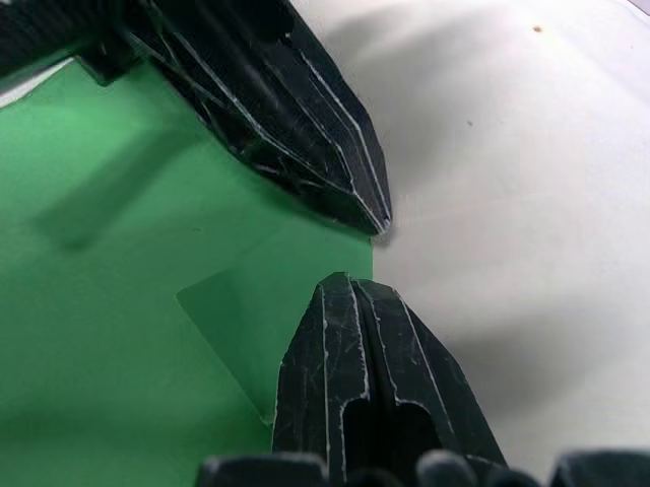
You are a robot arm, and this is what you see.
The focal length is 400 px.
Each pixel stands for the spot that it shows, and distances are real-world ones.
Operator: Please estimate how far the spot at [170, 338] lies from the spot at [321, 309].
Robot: Straight-line distance, the spot at [170, 338] to the spot at [321, 309]: 0.042 m.
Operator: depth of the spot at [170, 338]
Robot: The spot at [170, 338] appears at a camera distance of 0.093 m.
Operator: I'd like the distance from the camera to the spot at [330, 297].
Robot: The distance from the camera to the spot at [330, 297] is 0.078 m.
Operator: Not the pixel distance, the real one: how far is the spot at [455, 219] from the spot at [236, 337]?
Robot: Between the spot at [455, 219] and the spot at [236, 337], the distance is 0.069 m.
